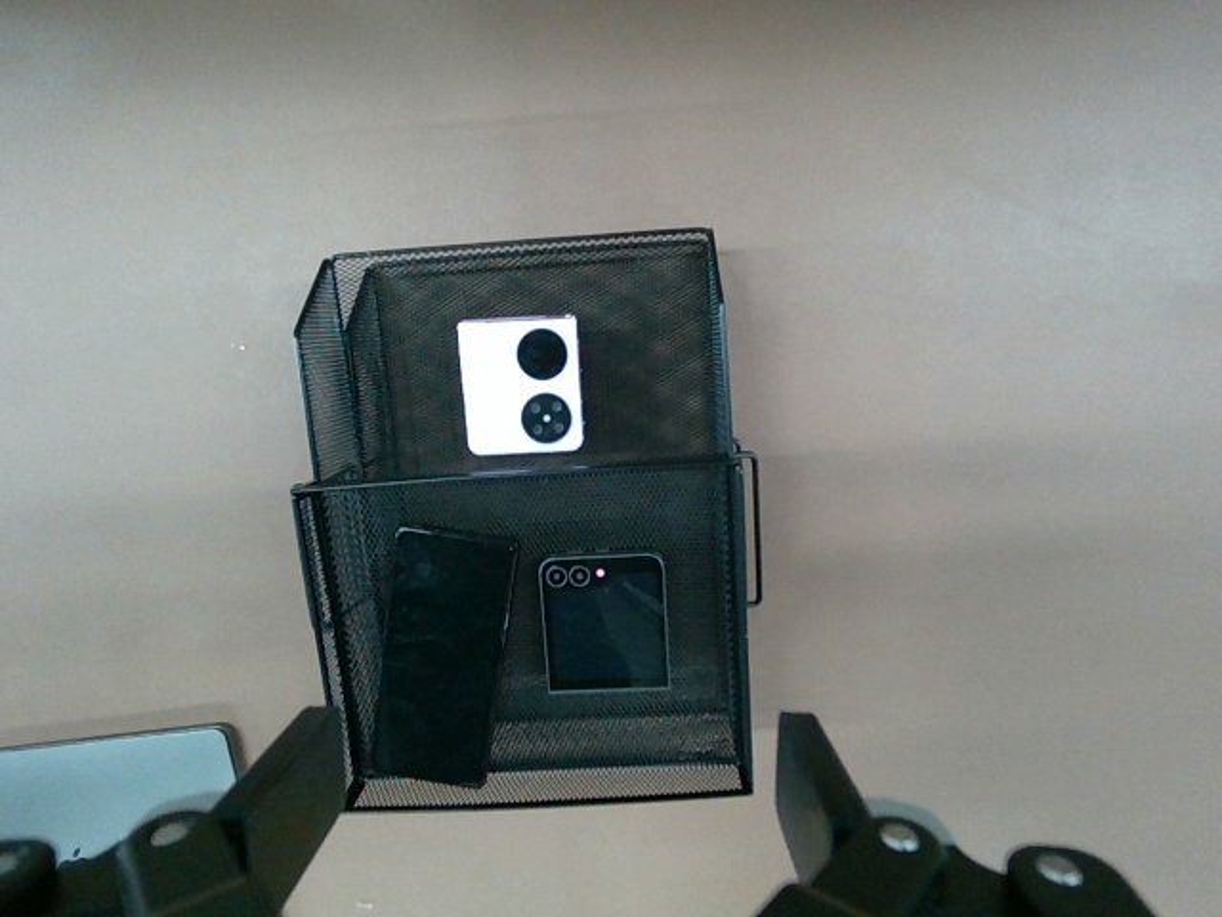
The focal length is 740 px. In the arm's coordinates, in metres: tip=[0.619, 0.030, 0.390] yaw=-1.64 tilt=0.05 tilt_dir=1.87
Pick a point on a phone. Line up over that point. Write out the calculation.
Phone: pixel (451, 577)
Going straight down, the gripper lands at: (618, 472)
Offset right in the image ≈ -0.094 m
Offset up in the image ≈ -0.043 m
Image right, in the arm's axes = (cos(yaw), sin(yaw)) = (cos(-1.64), sin(-1.64)) = (-0.069, -0.998)
Image up, in the arm's axes = (-sin(yaw), cos(yaw)) = (0.998, -0.069)
Move = offset right × image right + offset up × image up = -0.094 × (-0.069, -0.998) + (-0.043) × (0.998, -0.069) = (-0.036, 0.097) m
Target = tip + move = (0.619, 0.030) + (-0.036, 0.097) = (0.583, 0.127) m
Length of the move = √((-0.036)² + 0.097²) = 0.103 m
Lined up to begin with (within 0.02 m)? 0.103 ≥ 0.02, so no
